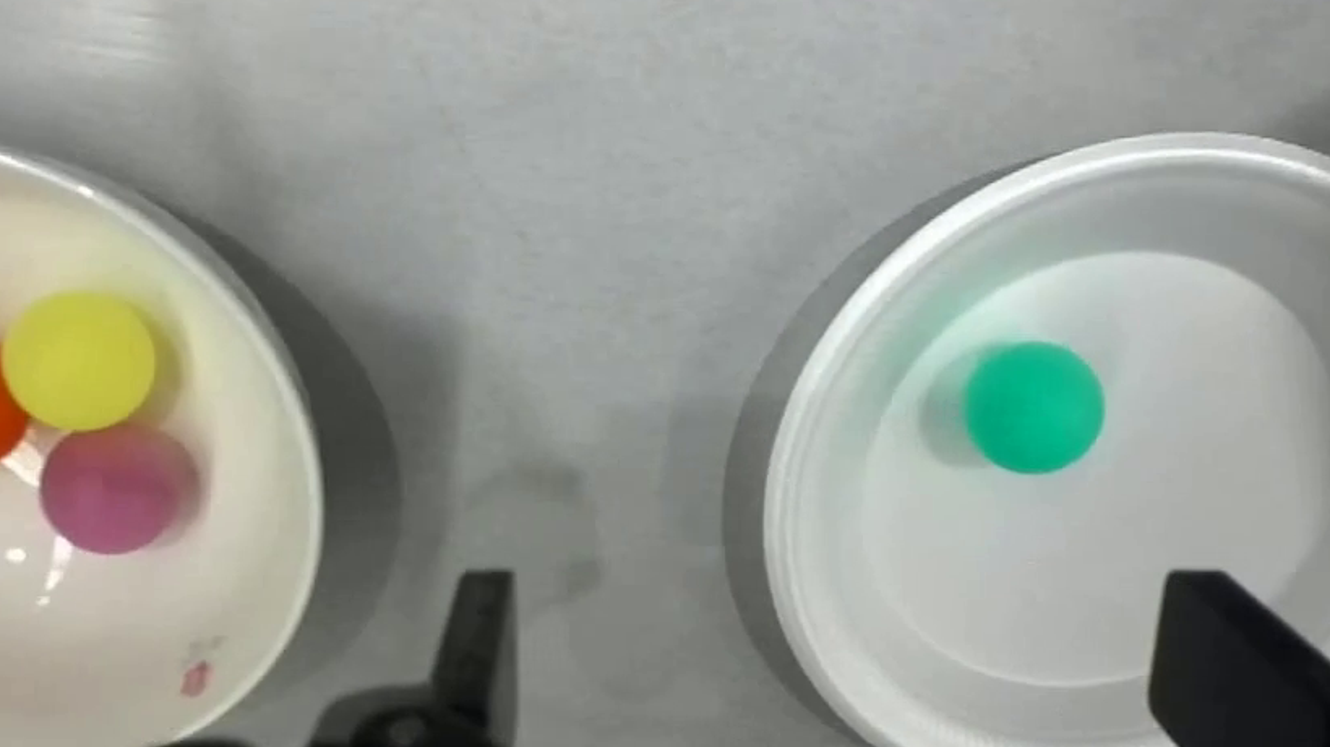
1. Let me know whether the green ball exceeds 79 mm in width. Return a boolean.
False
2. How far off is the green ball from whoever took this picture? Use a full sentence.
The camera's distance to the green ball comes out to 346 mm.
